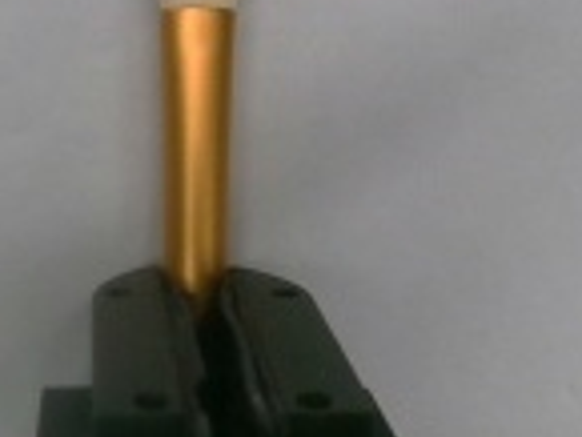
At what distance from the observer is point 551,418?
121mm

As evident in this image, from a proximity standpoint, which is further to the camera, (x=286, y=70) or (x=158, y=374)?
(x=286, y=70)

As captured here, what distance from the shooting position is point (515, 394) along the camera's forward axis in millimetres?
119

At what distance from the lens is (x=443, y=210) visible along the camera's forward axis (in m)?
0.114

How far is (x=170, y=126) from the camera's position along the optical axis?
0.331 feet

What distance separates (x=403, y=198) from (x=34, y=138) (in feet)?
0.150

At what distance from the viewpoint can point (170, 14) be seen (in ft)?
0.328

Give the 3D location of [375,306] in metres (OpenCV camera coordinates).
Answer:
(0.010, 0.011, 0.113)

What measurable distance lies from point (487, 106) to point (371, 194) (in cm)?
1.8

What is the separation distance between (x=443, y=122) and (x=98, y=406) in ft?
0.201

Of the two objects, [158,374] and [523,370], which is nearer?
[158,374]

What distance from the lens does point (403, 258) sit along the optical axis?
11.3 cm

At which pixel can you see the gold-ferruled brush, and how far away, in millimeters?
(194, 110), 101 millimeters

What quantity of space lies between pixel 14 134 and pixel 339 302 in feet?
0.147

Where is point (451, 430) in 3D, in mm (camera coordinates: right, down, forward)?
(20, 28, 117)

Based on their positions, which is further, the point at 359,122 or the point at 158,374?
the point at 359,122

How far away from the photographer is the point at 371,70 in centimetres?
11.0

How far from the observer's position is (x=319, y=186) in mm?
110
